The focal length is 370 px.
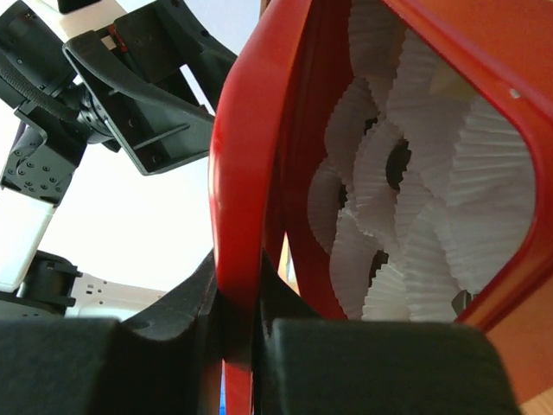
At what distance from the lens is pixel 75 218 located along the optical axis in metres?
0.825

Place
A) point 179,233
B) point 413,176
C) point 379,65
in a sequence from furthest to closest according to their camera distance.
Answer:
point 179,233, point 379,65, point 413,176

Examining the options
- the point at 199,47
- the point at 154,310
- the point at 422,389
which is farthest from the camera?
the point at 199,47

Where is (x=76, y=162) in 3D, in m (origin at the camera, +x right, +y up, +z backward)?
(-0.187, 0.042, -0.336)

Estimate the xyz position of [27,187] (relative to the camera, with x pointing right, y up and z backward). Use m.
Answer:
(-0.244, 0.020, -0.347)

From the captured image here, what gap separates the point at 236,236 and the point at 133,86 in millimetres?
185

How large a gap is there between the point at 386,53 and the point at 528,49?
130 millimetres

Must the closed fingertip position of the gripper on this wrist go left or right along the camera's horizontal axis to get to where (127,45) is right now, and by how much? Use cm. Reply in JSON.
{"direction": "left", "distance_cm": 9.0}

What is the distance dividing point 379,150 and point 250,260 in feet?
0.480

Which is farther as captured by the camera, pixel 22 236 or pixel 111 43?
pixel 22 236

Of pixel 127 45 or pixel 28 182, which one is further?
pixel 28 182

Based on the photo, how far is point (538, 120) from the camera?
0.247 feet

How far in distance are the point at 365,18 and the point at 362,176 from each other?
3.47 inches

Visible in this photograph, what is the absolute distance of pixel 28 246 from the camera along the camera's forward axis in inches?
15.95

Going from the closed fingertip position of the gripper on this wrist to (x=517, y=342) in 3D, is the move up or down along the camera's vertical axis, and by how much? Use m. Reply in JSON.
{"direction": "down", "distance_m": 0.018}

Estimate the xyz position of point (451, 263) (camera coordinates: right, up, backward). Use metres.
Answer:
(0.072, -0.023, -0.157)

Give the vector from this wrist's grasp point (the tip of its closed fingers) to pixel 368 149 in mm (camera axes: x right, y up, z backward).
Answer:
(66, 52, -65)

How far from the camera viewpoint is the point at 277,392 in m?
0.030

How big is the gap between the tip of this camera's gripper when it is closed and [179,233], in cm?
77.4

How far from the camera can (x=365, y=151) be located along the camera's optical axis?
0.707 ft

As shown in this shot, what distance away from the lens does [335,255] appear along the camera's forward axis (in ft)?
0.841

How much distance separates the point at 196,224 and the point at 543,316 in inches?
32.88

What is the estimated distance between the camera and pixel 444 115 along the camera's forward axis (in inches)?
6.25

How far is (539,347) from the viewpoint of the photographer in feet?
0.349

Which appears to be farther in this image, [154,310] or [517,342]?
[517,342]

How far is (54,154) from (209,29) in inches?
19.43

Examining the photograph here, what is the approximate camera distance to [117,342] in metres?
0.032
